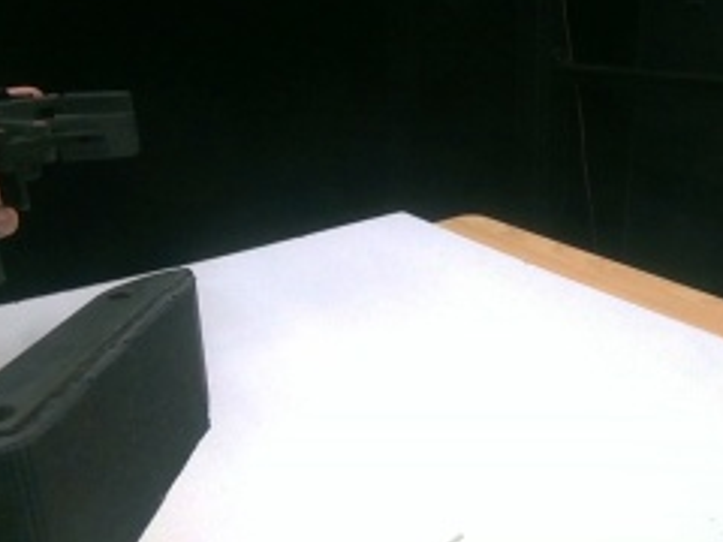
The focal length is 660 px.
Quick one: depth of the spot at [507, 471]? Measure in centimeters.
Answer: That's 32.4 cm.
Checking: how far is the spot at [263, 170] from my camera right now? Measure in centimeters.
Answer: I'd say 107.0 cm.
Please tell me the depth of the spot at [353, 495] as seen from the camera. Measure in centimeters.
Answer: Around 31.7 cm.
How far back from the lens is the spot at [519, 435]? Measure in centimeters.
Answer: Around 35.1 cm.
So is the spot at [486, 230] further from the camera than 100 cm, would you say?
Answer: no
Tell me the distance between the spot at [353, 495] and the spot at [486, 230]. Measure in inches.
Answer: About 18.0 in apart.
